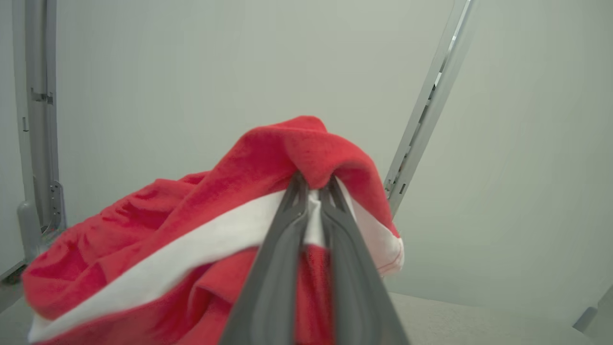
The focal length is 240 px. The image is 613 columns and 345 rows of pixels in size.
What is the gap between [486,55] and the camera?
61.6 cm

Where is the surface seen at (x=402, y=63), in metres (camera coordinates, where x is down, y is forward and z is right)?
(-0.274, 0.620, 0.259)

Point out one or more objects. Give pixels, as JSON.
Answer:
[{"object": "garment", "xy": [191, 239]}]

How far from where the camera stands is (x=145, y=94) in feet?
2.047

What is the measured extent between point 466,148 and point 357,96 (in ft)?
1.217

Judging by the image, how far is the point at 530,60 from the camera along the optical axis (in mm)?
619

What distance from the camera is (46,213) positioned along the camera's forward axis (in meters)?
0.651

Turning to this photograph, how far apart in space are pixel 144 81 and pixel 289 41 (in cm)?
40.0

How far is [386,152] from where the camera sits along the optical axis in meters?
0.693

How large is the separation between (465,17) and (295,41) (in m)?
0.446

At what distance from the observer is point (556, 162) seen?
0.699 meters

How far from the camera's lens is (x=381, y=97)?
0.646 meters

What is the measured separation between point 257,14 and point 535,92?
801 mm

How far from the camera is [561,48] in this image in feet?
2.000

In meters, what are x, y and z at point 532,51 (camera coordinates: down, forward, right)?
(-0.317, 0.613, 0.626)

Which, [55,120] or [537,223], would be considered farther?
[537,223]

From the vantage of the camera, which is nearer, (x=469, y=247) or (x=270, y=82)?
(x=270, y=82)

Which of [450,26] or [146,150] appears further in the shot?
[146,150]
